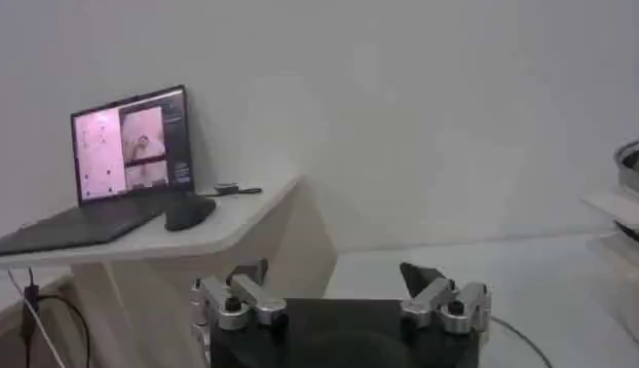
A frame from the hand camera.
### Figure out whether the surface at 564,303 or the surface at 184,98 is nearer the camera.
The surface at 564,303

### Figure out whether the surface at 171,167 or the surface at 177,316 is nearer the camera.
The surface at 171,167

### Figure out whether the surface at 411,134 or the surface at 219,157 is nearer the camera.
The surface at 411,134

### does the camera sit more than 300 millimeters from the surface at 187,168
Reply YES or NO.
YES

